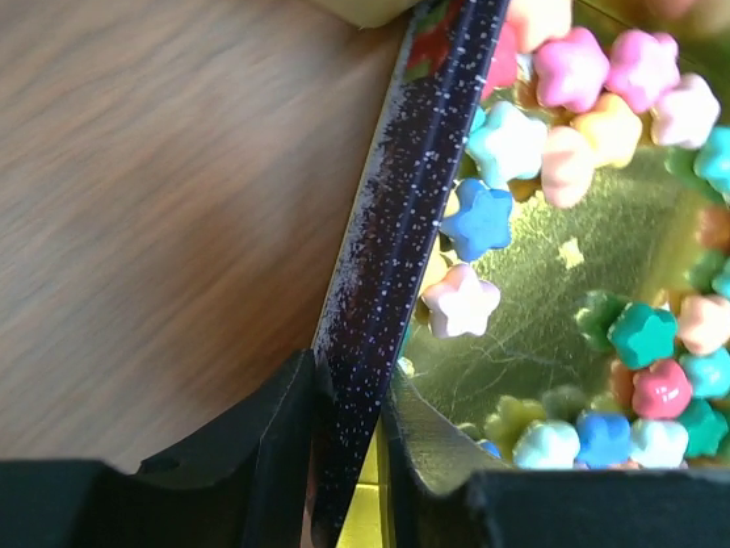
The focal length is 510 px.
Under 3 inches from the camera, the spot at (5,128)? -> no
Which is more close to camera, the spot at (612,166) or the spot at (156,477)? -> spot at (156,477)
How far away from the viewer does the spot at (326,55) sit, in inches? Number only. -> 5.6
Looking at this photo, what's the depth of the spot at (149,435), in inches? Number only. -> 5.9
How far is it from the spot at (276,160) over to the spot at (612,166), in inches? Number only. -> 4.3
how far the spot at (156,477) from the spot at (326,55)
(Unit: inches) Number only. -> 4.7
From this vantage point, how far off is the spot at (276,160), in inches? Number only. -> 5.7
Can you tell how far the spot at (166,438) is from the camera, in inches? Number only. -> 6.0
